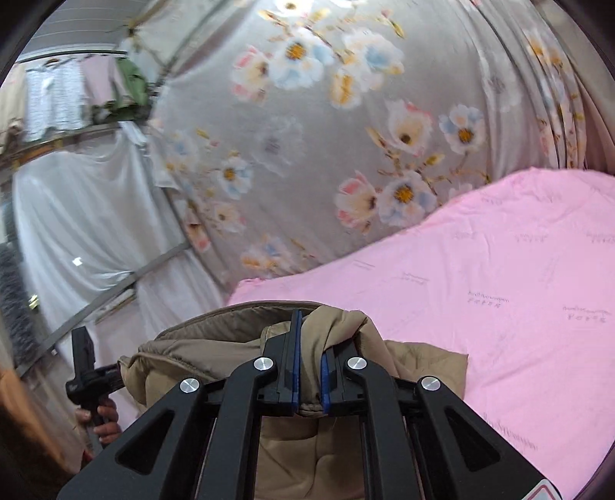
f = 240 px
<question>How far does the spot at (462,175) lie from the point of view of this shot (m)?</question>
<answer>0.643 metres.</answer>
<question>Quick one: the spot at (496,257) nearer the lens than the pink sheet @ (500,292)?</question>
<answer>No.</answer>
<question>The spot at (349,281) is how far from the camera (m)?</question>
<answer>0.776 metres.</answer>
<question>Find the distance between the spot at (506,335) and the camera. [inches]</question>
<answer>10.6 inches.</answer>
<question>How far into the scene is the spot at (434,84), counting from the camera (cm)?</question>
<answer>49.9 centimetres.</answer>
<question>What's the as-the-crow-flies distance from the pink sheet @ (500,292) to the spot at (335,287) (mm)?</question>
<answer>531 millimetres.</answer>
